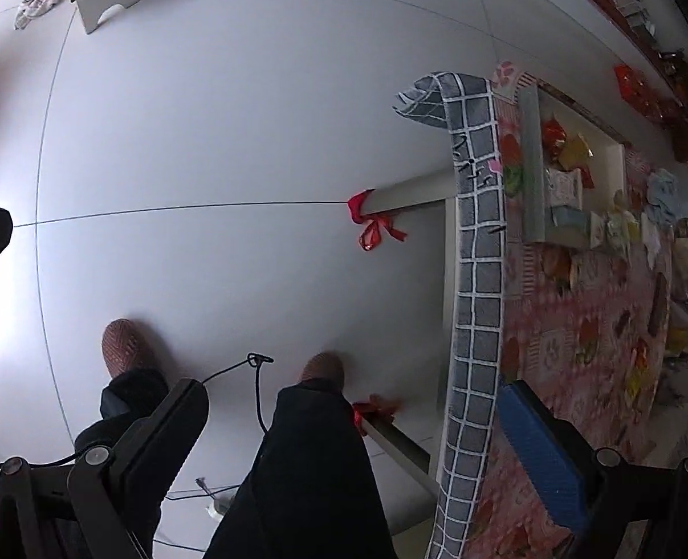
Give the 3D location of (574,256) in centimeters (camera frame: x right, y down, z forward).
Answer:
(34.3, -3.4, 44.4)

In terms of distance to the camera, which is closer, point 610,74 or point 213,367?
point 213,367

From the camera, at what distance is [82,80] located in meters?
0.603

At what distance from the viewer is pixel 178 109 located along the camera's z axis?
71.8cm

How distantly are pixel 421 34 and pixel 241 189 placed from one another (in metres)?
0.800

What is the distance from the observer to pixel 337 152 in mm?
878

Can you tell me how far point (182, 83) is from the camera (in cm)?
71.2

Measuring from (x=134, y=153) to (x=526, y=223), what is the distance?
814mm

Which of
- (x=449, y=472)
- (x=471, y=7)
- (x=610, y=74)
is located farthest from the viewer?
(x=610, y=74)

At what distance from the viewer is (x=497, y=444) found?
1.324 feet

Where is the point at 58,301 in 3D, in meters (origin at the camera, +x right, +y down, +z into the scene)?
(-0.687, 0.053, 0.642)

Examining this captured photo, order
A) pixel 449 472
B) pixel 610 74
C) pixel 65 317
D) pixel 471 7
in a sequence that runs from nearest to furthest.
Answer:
pixel 449 472, pixel 65 317, pixel 471 7, pixel 610 74

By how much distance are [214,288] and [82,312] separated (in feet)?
1.141

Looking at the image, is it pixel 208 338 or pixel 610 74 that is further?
pixel 610 74

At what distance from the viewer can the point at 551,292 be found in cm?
42.6

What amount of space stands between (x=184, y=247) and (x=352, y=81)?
63.2 centimetres

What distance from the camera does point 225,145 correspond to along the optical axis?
77.2 cm

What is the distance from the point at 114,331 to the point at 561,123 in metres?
0.929

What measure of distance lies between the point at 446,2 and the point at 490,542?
1.591 m

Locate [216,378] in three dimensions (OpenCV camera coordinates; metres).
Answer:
(-0.315, 0.244, 0.804)

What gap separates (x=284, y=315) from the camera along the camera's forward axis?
85.9 centimetres

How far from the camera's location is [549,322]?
42.7 centimetres
